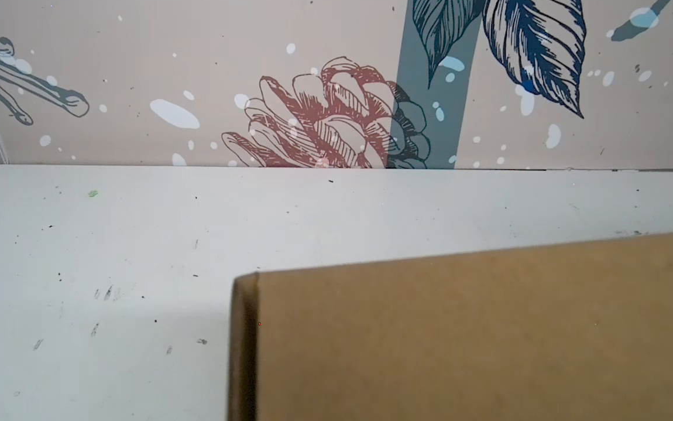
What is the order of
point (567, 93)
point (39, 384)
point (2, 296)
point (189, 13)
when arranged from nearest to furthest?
point (39, 384) < point (2, 296) < point (189, 13) < point (567, 93)

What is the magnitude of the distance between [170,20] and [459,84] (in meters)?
0.350

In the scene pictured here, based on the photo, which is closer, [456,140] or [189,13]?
[189,13]

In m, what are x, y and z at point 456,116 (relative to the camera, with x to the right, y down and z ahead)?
(0.143, -0.108, 0.534)

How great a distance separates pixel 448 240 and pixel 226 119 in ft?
0.989

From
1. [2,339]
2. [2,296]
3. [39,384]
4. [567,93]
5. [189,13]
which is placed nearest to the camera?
[39,384]

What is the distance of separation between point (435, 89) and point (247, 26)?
23.6cm

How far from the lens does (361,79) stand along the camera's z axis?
1.642 ft

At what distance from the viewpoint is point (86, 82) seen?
459 mm

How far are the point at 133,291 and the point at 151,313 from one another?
31 millimetres

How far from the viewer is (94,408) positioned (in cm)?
22.1

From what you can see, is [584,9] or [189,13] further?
[584,9]

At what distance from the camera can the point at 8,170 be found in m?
0.440

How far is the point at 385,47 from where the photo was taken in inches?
19.21

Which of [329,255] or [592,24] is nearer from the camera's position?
[329,255]

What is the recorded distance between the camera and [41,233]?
35.0 cm

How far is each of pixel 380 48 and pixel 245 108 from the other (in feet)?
0.571

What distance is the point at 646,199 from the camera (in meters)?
0.487

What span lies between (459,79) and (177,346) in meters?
0.428

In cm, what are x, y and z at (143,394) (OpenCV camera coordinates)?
(-12.5, 11.2, 23.3)

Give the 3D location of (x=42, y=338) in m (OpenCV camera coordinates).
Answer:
(-0.219, 0.089, 0.256)

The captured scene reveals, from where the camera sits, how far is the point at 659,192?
1.634 feet

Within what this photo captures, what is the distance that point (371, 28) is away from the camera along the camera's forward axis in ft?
1.565
